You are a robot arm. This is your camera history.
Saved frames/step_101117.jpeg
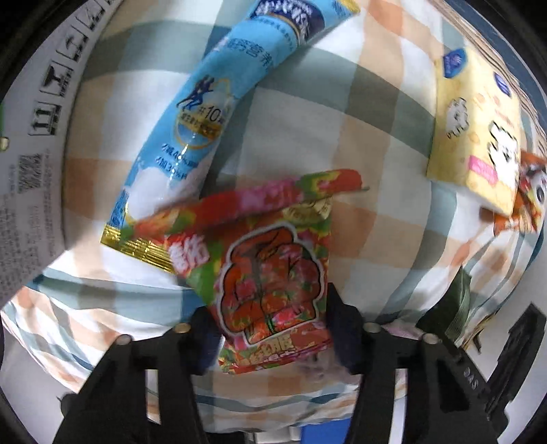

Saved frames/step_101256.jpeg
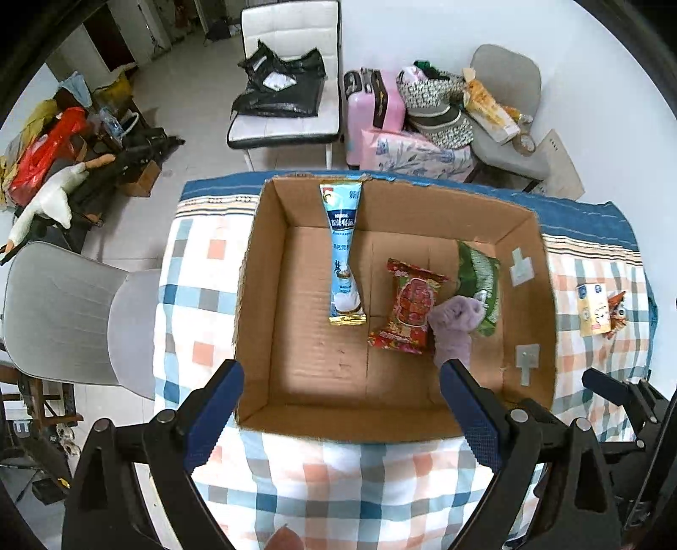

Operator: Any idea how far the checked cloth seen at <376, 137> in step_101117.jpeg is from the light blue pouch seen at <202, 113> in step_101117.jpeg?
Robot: approx. 8.8 centimeters
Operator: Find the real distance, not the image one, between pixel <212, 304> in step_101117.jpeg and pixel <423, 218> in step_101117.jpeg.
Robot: approx. 13.6 centimeters
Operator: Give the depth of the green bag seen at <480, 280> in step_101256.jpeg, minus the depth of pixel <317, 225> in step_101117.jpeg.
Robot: 20.7 centimeters
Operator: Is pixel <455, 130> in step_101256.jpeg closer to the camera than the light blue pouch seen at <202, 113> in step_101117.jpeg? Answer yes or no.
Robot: no
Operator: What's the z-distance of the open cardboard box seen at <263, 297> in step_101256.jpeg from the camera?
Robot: approx. 27.5 centimeters
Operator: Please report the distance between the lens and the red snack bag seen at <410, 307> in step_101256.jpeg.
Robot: approx. 30.5 centimeters
